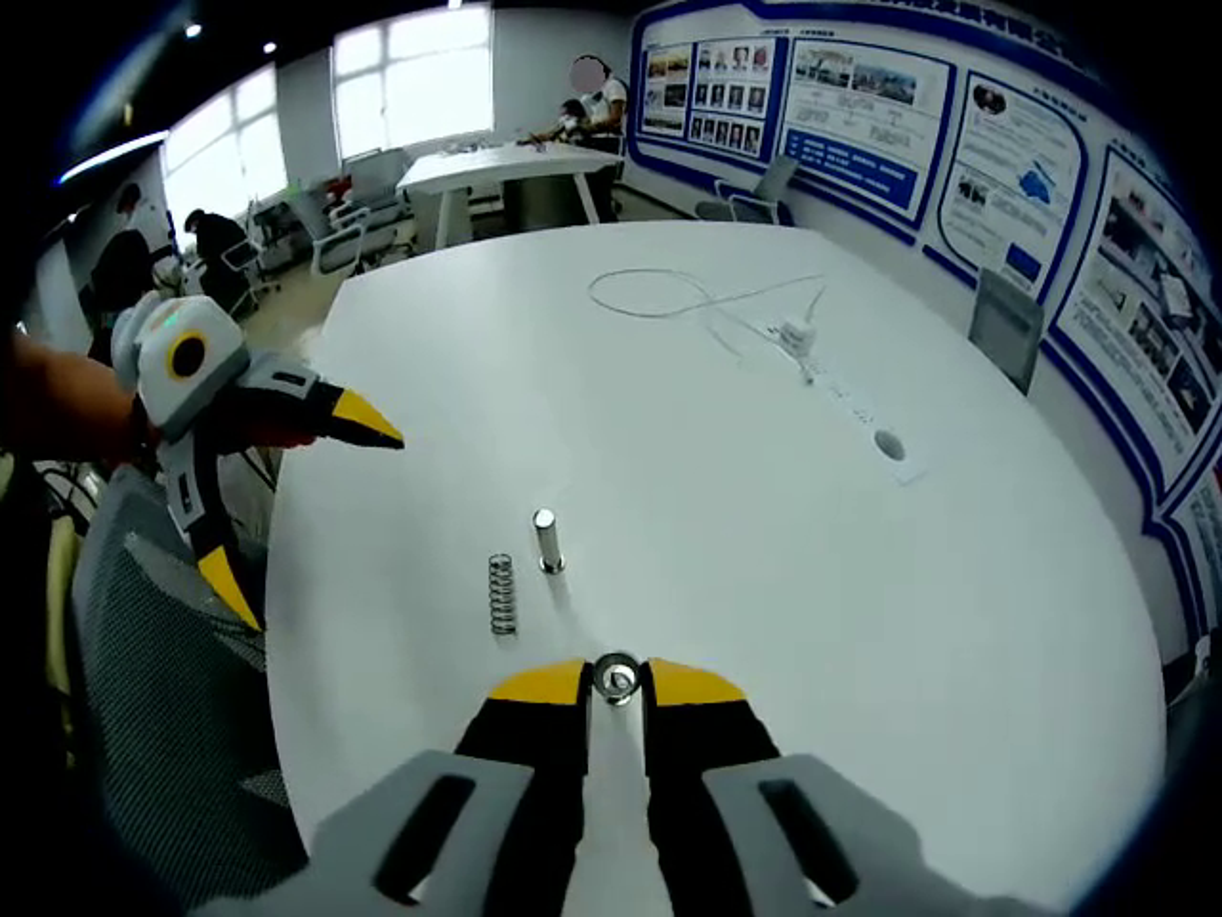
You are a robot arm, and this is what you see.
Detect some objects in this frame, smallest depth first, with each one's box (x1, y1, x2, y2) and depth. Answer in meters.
silver metal pin: [533, 508, 565, 575]; 0.247 m
metal spring: [489, 554, 517, 636]; 0.253 m
white desk: [267, 222, 1163, 913]; 0.279 m
white power strip: [771, 321, 926, 485]; 0.347 m
white power plug: [775, 321, 815, 363]; 0.418 m
white desk: [397, 143, 619, 250]; 1.414 m
gray office chair: [288, 191, 395, 277]; 1.681 m
gray office chair: [695, 157, 798, 225]; 1.931 m
gray office chair: [336, 147, 411, 231]; 2.048 m

